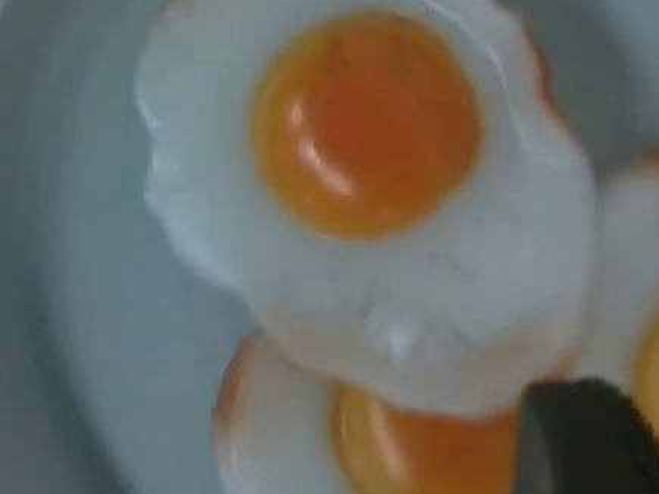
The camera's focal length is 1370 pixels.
Looking at this photo, what's the depth of pixel (599, 344)? A rough figure will do. Answer: Approximately 24 cm.
Say the depth of pixel (161, 397). A rough figure will do. Answer: Depth: 25 cm.
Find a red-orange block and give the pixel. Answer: There isn't a red-orange block in this view.
